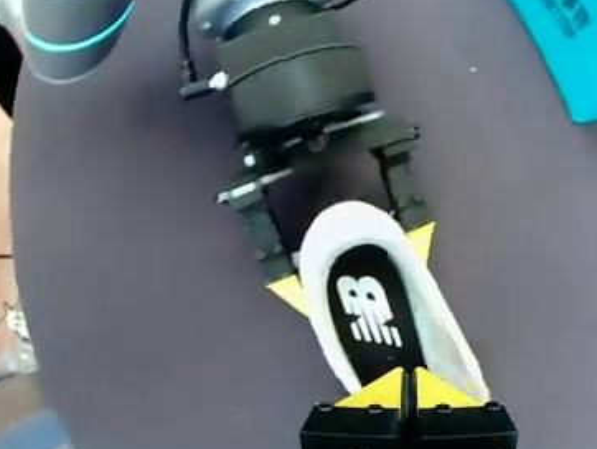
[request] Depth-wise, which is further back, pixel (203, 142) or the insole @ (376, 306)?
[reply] pixel (203, 142)
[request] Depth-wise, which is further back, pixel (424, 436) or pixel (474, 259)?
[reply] pixel (474, 259)
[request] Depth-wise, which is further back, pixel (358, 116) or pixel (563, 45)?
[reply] pixel (563, 45)
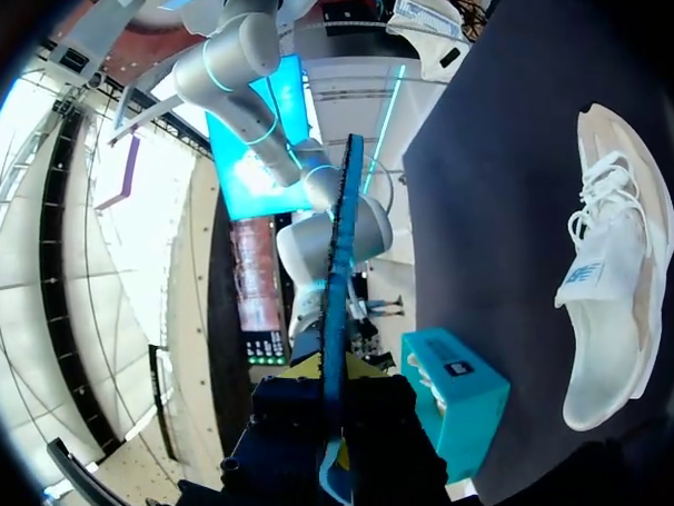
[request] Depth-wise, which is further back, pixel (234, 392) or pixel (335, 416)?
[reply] pixel (234, 392)
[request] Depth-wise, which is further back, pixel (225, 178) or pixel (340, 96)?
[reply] pixel (340, 96)
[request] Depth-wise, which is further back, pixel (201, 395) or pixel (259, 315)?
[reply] pixel (259, 315)
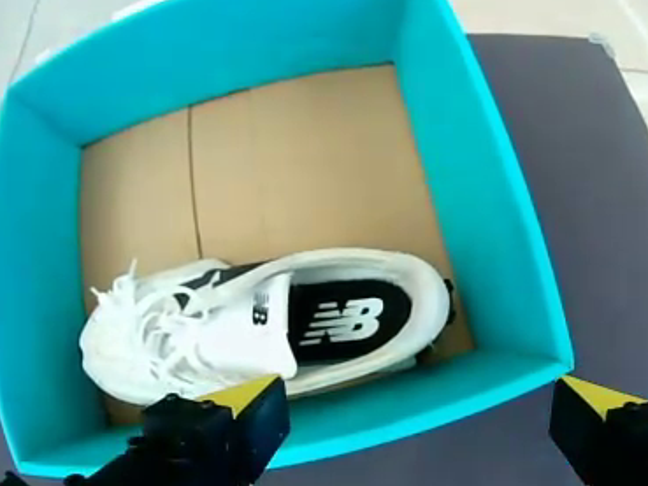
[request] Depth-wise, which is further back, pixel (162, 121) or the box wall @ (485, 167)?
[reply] pixel (162, 121)
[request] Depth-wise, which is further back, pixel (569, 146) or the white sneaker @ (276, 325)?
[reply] pixel (569, 146)
